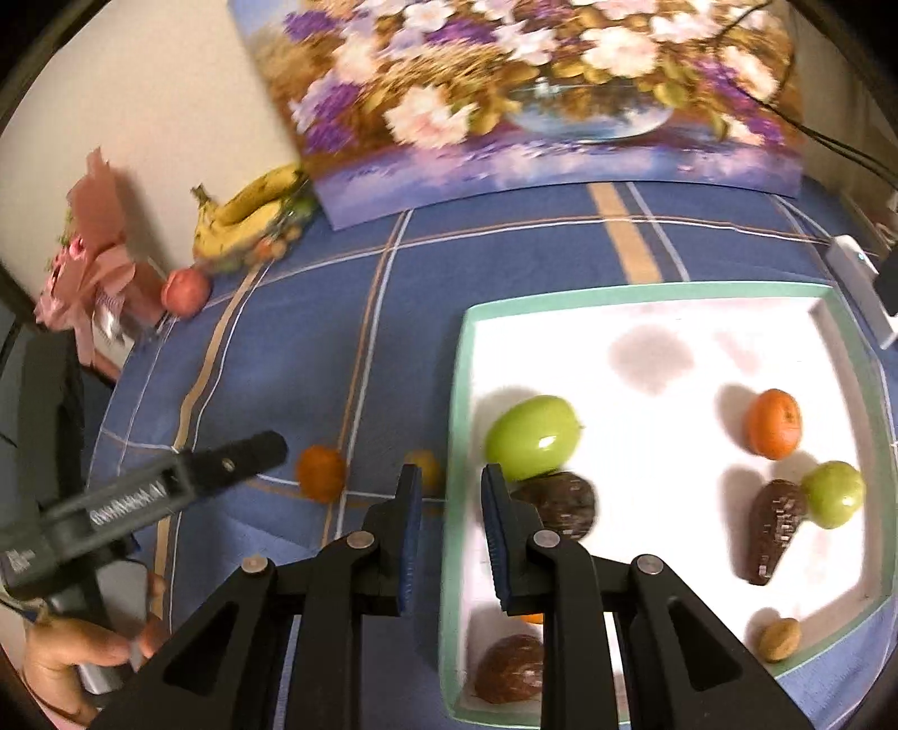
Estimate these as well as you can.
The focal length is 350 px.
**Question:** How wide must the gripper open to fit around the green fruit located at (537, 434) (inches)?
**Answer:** about 1.9 in

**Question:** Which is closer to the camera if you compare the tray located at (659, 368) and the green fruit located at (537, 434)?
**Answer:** the green fruit

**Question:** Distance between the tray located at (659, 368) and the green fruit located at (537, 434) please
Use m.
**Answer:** about 0.096 m

